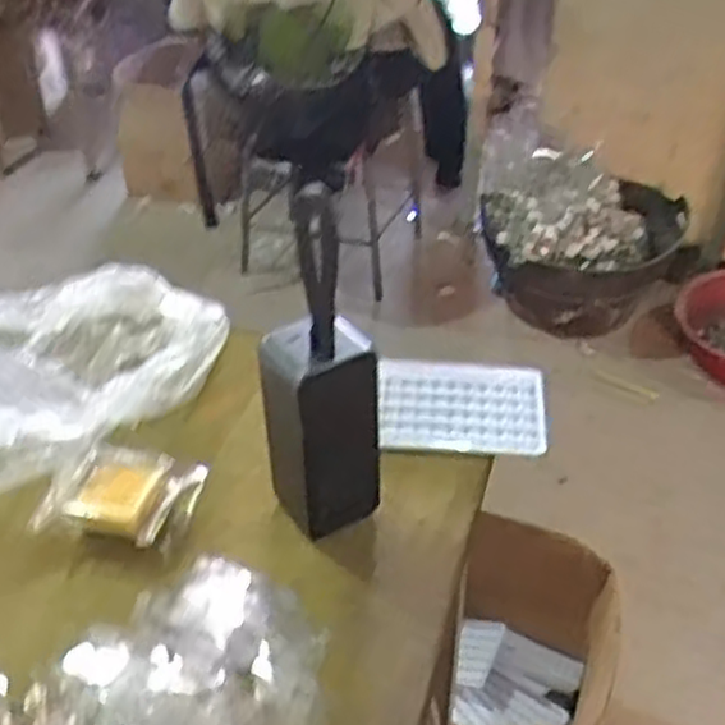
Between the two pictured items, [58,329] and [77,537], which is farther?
[58,329]

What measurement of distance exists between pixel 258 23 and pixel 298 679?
1.387 metres

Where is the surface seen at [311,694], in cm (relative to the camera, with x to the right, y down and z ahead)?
(-2.6, 17.2, 46.4)

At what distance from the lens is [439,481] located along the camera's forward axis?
598 millimetres

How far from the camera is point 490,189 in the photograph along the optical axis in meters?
1.855

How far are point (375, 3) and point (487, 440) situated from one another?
3.956 ft

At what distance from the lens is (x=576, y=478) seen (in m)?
1.554

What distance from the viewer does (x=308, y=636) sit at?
1.600 ft

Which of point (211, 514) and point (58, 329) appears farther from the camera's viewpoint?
point (58, 329)

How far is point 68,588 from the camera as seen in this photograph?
529 millimetres

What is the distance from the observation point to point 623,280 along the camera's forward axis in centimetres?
180.4

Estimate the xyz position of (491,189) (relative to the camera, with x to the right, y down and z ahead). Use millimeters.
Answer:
(257, -343, 1848)

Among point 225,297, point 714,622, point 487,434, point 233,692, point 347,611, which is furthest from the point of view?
point 225,297

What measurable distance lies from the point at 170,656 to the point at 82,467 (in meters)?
0.141

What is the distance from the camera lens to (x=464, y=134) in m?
2.318

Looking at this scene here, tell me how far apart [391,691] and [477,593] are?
0.718 metres

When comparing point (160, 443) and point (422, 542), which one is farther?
point (160, 443)

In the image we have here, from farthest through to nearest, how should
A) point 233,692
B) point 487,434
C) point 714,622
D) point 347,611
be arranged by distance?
point 714,622 > point 487,434 > point 347,611 > point 233,692

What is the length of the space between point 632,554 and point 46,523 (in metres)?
1.107

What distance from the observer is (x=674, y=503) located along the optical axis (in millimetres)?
1533

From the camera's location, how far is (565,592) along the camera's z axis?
1.128 m

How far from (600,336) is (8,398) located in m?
1.495

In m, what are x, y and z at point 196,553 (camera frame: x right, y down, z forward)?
(-0.099, 0.113, 0.533)
